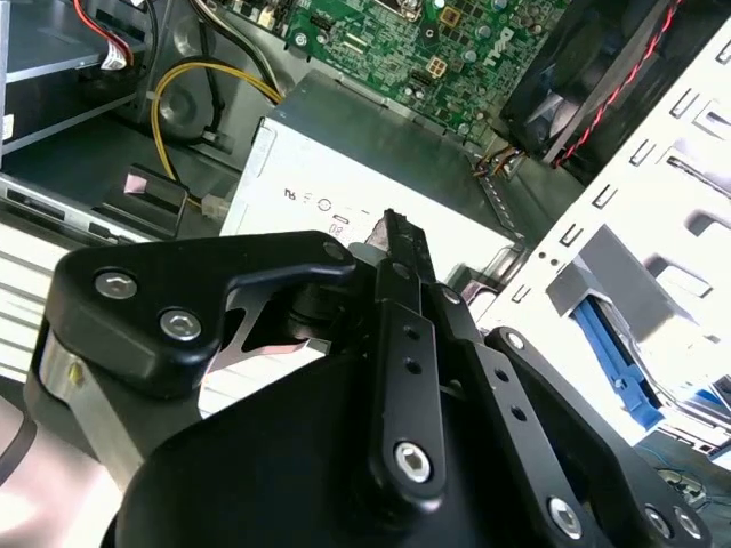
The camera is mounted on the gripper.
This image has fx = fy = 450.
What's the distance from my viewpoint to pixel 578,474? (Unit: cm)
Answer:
8.8 cm
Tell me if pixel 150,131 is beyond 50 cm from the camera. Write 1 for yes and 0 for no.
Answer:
0
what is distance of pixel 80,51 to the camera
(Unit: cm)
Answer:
25.2 cm
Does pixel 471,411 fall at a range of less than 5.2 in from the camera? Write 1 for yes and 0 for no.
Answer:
1
